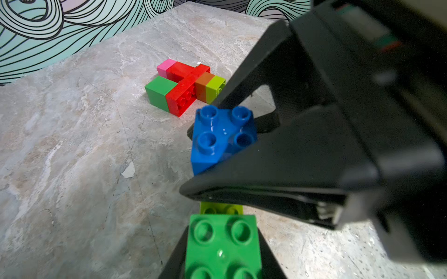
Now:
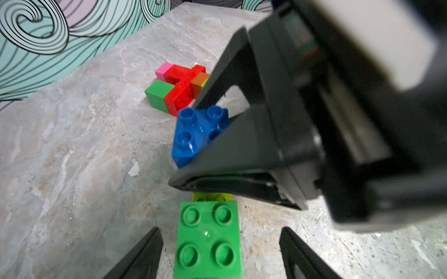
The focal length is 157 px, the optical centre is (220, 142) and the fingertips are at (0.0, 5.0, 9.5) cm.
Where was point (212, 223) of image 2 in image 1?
[228, 241]
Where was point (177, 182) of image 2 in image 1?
[191, 190]
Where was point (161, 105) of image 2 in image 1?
[162, 103]
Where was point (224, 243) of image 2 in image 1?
[242, 267]
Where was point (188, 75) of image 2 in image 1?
[192, 74]
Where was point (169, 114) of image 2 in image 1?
[170, 113]
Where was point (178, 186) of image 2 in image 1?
[190, 195]
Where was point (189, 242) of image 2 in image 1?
[201, 264]
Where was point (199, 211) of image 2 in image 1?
[213, 226]
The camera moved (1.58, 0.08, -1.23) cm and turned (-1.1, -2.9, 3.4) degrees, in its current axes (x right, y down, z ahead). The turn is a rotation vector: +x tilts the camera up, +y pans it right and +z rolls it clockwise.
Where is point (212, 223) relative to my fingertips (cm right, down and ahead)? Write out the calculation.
Same point in image 1: (228, 241)
Lens distortion: small
With the camera's turn undone = (228, 241) rotated by (1.1, 2.9, -3.4) degrees = (242, 236)
Parallax in x = 242 - 212 = 30 px
Pixels from centre = 242 - 220 = 22 px
Depth = (focal length * move right - pixels from centre * move ahead) / parallax = (157 * 1.58 - 22 * (-1.23)) / 30 = (248.06 - (-27.06)) / 30 = 275.12 / 30 = 9.2 cm
Right of the camera: about -0.5 cm
Down from the camera: about 4.4 cm
Offset = (right, down, depth) - fingertips = (-0.5, 4.4, 9.2) - (0.0, 5.0, 9.5) = (-0.5, -0.6, -0.3) cm
Between the fingers? yes
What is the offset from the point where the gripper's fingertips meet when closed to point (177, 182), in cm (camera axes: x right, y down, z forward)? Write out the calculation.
Same point in image 1: (191, 190)
Lens distortion: small
With the camera's turn undone = (191, 190) rotated by (1.1, 2.9, -3.4) degrees = (202, 188)
Parallax in x = 202 - 177 = 25 px
Pixels from centre = 202 - 220 = -18 px
Depth = (focal length * move right - pixels from centre * move ahead) / parallax = (157 * 1.58 - (-18) * (-1.23)) / 25 = (248.06 - 22.14) / 25 = 225.92 / 25 = 9.0 cm
Right of the camera = (x - centre x) * depth / focal length = (177 - 220) * 9.0 / 157 = -2.5 cm
Down from the camera = (y - centre y) * depth / focal length = (182 - 142) * 9.0 / 157 = 2.3 cm
Offset = (right, down, depth) - fingertips = (-2.5, 2.3, 9.0) - (0.0, 5.0, 9.5) = (-2.5, -2.7, -0.5) cm
Between the fingers? no
